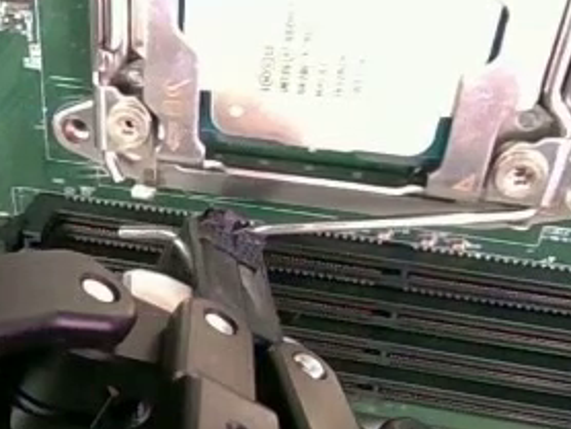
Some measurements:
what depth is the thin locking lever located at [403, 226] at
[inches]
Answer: 6.3in.
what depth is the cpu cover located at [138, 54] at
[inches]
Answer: 5.7in.
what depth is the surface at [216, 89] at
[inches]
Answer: 5.7in.
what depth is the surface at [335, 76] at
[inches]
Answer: 5.5in.
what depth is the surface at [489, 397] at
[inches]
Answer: 7.0in.
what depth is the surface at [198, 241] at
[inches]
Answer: 5.6in.
